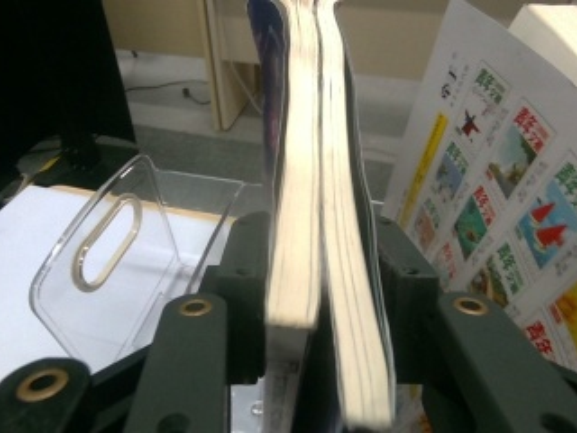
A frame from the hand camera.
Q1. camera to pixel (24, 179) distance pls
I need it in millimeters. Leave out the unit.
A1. 1430

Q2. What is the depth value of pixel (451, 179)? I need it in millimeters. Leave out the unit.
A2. 192

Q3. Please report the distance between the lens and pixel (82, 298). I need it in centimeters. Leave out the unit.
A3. 25.5

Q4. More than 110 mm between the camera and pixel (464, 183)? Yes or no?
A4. yes

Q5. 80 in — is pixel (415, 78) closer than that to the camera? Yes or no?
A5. yes

